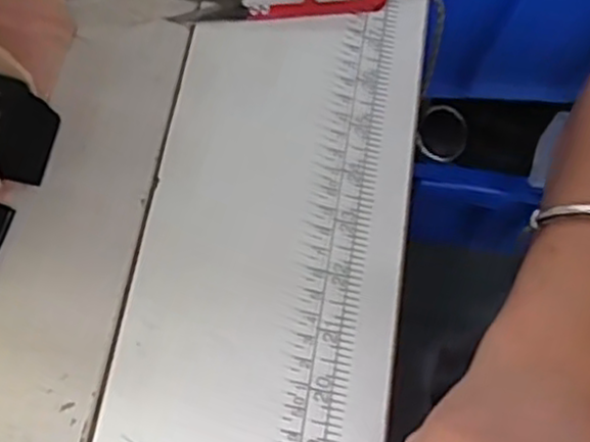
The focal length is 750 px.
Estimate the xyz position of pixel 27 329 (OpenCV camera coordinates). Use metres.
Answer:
(-0.109, 0.044, 0.292)

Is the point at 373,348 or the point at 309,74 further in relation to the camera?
the point at 309,74

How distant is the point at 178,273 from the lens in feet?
1.017

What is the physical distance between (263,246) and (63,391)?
0.103 m

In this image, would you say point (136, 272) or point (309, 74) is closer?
point (136, 272)

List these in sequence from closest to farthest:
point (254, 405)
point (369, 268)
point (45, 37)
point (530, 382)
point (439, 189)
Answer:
point (530, 382) → point (254, 405) → point (369, 268) → point (45, 37) → point (439, 189)

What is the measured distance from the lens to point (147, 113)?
34.2 cm

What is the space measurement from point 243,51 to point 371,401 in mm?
177

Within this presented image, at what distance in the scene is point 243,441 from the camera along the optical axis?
0.925 feet

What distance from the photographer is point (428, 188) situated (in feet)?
2.814

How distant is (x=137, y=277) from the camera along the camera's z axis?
12.04 inches

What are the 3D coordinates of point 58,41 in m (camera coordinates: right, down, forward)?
(-0.112, -0.085, 0.351)

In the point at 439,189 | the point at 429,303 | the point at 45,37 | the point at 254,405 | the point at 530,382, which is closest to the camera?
the point at 530,382

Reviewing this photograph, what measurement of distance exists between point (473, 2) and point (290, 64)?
0.281 m

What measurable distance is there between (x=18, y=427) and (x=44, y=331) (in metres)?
0.040

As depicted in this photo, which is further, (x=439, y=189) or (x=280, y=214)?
(x=439, y=189)

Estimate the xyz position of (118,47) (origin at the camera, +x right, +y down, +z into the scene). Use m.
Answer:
(-0.085, -0.083, 0.358)

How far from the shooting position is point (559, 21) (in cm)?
61.2

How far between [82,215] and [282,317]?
0.321 feet

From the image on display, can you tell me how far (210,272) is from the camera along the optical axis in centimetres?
31.3

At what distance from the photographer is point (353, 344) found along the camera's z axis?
304mm

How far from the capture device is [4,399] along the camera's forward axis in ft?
0.910

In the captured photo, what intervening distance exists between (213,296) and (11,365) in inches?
3.38
